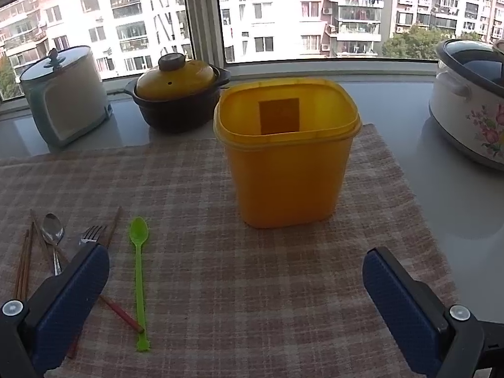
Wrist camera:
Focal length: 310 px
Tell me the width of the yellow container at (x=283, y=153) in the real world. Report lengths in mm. Probably around 123 millimetres.
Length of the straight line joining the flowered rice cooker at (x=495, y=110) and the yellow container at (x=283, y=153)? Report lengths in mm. approx 344 millimetres
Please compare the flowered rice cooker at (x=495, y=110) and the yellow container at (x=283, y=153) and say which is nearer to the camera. The yellow container.
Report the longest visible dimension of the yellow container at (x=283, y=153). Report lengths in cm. It comes to about 17.4 centimetres.
